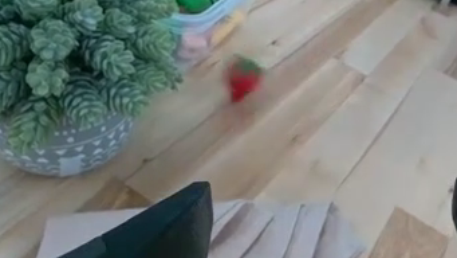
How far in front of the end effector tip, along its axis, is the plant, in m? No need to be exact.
0.10

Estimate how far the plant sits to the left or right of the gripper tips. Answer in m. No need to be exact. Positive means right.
-0.13

